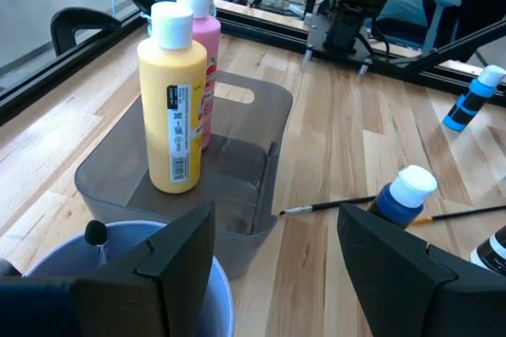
Operator: In the horizontal range covered by the white cap at pixel (414, 184) and the yellow bottle at pixel (171, 55), is the yellow bottle at pixel (171, 55) at the left or right end?
(a) left
(b) right
Robot: a
Operator: A curtain drawn across the picture starting from the right side would cover which first, the white cap at pixel (414, 184) or the yellow bottle at pixel (171, 55)?
(a) the yellow bottle
(b) the white cap
Robot: b
